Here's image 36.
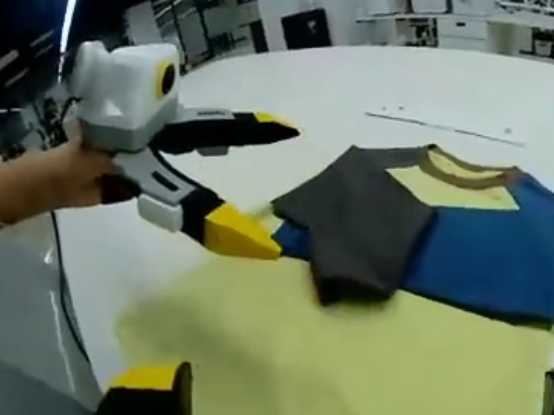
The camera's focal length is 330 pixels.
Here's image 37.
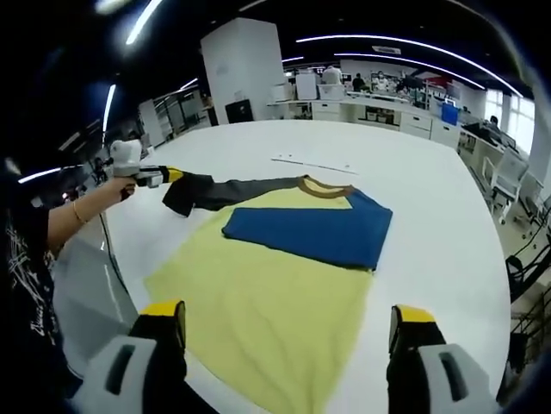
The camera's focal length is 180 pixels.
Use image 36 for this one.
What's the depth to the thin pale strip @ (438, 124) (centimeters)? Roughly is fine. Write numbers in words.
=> Forty-seven centimetres
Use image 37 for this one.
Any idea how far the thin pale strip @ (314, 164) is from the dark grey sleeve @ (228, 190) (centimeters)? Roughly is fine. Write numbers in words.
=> Twenty-six centimetres
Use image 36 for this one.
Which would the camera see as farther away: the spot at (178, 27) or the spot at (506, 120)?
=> The spot at (178, 27)
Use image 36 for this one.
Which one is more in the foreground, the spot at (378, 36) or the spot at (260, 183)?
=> The spot at (260, 183)
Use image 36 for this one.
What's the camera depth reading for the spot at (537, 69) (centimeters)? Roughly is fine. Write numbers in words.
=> Sixty-one centimetres
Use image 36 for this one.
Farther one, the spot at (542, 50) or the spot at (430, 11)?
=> The spot at (542, 50)
